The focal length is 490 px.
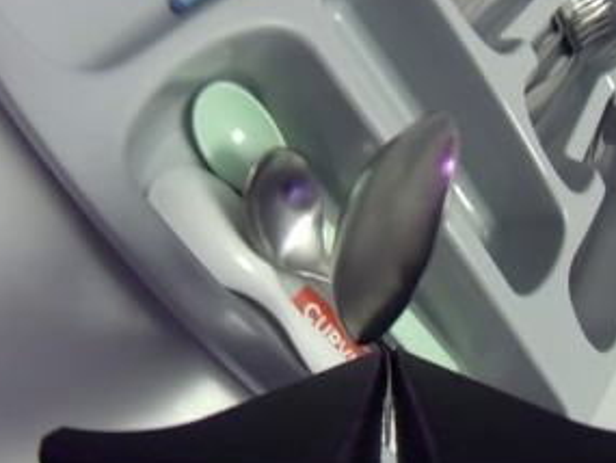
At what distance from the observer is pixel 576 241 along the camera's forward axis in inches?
6.64

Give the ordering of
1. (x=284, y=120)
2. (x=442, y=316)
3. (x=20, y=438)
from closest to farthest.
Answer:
1. (x=20, y=438)
2. (x=284, y=120)
3. (x=442, y=316)

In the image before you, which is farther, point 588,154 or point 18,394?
point 588,154

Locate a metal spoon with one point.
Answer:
[398,223]

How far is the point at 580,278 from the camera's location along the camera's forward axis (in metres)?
0.220

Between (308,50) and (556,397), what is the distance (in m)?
0.150

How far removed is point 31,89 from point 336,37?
79mm

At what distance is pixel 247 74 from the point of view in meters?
0.133

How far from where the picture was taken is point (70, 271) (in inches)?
4.87

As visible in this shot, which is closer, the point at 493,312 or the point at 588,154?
the point at 493,312

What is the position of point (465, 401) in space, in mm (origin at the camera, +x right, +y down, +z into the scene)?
(22, 24, 64)

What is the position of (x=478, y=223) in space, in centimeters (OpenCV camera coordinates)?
(6.8, -0.3, 18.7)

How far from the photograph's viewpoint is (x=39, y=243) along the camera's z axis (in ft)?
0.394

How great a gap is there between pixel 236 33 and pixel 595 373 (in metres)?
0.184

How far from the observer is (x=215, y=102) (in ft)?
0.444

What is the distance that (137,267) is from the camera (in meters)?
0.108

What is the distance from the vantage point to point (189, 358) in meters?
0.137
